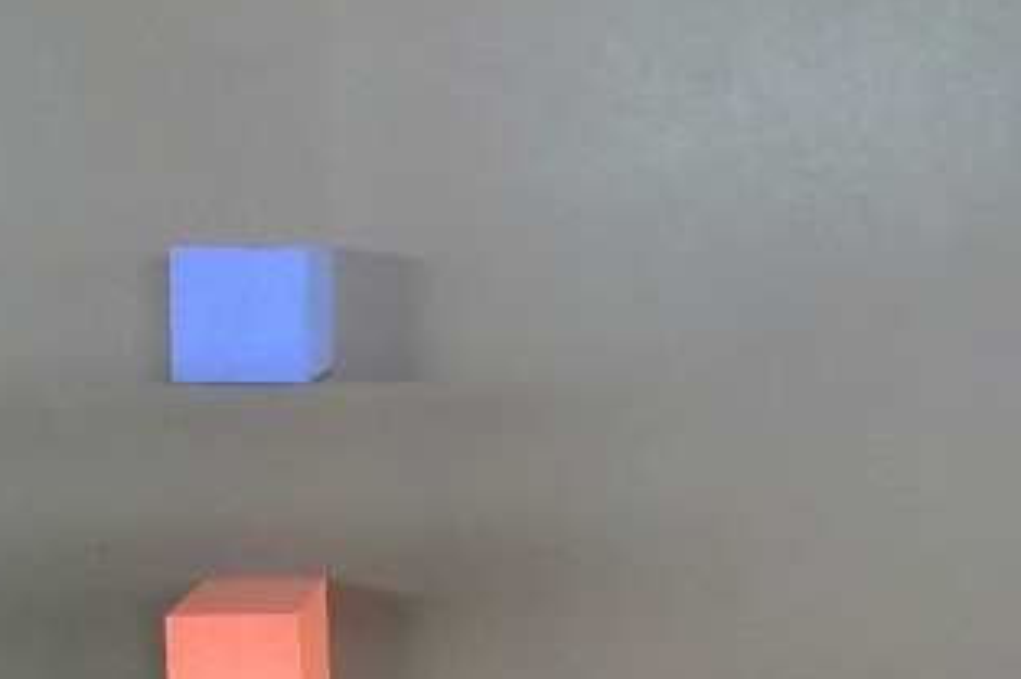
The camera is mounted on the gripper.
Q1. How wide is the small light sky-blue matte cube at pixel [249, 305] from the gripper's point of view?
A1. The span of the small light sky-blue matte cube at pixel [249, 305] from edge to edge is 7.0 centimeters.

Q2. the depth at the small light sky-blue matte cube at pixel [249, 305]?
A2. In camera coordinates, the small light sky-blue matte cube at pixel [249, 305] has a depth of 55.6 centimeters.

